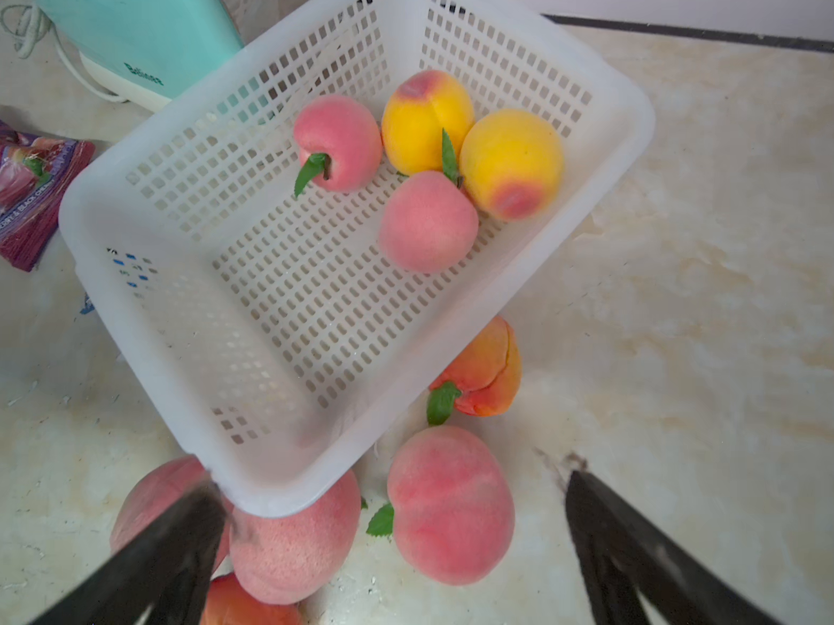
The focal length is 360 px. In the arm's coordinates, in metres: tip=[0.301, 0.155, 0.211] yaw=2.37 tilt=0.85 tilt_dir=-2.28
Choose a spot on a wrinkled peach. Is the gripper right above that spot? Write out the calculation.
Wrinkled peach: at (449, 495)
Spot straight below the gripper: (411, 470)
Gap right in the picture ≈ 0.022 m
Gap up in the picture ≈ -0.012 m
Picture right, in the arm's axes = (cos(yaw), sin(yaw)) = (cos(2.37), sin(2.37)) = (-0.717, 0.697)
Picture up, in the arm's axes = (-sin(yaw), cos(yaw)) = (-0.697, -0.717)
Move = gap right × picture right + gap up × picture up = 0.022 × (-0.717, 0.697) + (-0.012) × (-0.697, -0.717) = (-0.007, 0.024) m
Goal = tip + move = (0.301, 0.155) + (-0.007, 0.024) = (0.294, 0.179) m
Distance to move = √((-0.007)² + 0.024²) = 0.025 m
Lined up (within 0.02 m)? 0.025 ≥ 0.02, so no
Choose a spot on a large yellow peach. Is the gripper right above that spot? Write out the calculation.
Large yellow peach: at (428, 108)
Spot straight below the gripper: (411, 470)
Gap right in the picture ≈ 0.018 m
Gap up in the picture ≈ 0.249 m
Picture right, in the arm's axes = (cos(yaw), sin(yaw)) = (cos(2.37), sin(2.37)) = (-0.717, 0.697)
Picture up, in the arm's axes = (-sin(yaw), cos(yaw)) = (-0.697, -0.717)
Move = gap right × picture right + gap up × picture up = 0.018 × (-0.717, 0.697) + 0.249 × (-0.697, -0.717) = (-0.186, -0.166) m
Goal = tip + move = (0.301, 0.155) + (-0.186, -0.166) = (0.115, -0.011) m
Distance to move = √((-0.186)² + (-0.166)²) = 0.249 m
Lined up (within 0.02 m)? 0.249 ≥ 0.02, so no
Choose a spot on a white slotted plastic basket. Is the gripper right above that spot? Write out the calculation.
White slotted plastic basket: at (282, 341)
Spot straight below the gripper: (411, 470)
Gap right in the picture ≈ -0.112 m
Gap up in the picture ≈ 0.091 m
Picture right, in the arm's axes = (cos(yaw), sin(yaw)) = (cos(2.37), sin(2.37)) = (-0.717, 0.697)
Picture up, in the arm's axes = (-sin(yaw), cos(yaw)) = (-0.697, -0.717)
Move = gap right × picture right + gap up × picture up = -0.112 × (-0.717, 0.697) + 0.091 × (-0.697, -0.717) = (0.017, -0.143) m
Goal = tip + move = (0.301, 0.155) + (0.017, -0.143) = (0.318, 0.012) m
Distance to move = √(0.017² + (-0.143)²) = 0.144 m
Lined up (within 0.02 m)? 0.144 ≥ 0.02, so no
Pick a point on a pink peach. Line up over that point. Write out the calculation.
Pink peach: at (431, 221)
Spot straight below the gripper: (411, 470)
Gap right in the picture ≈ 0.017 m
Gap up in the picture ≈ 0.156 m
Picture right, in the arm's axes = (cos(yaw), sin(yaw)) = (cos(2.37), sin(2.37)) = (-0.717, 0.697)
Picture up, in the arm's axes = (-sin(yaw), cos(yaw)) = (-0.697, -0.717)
Move = gap right × picture right + gap up × picture up = 0.017 × (-0.717, 0.697) + 0.156 × (-0.697, -0.717) = (-0.121, -0.100) m
Goal = tip + move = (0.301, 0.155) + (-0.121, -0.100) = (0.180, 0.055) m
Distance to move = √((-0.121)² + (-0.100)²) = 0.157 m
Lined up before moving (within 0.02 m)? 0.157 ≥ 0.02, so no
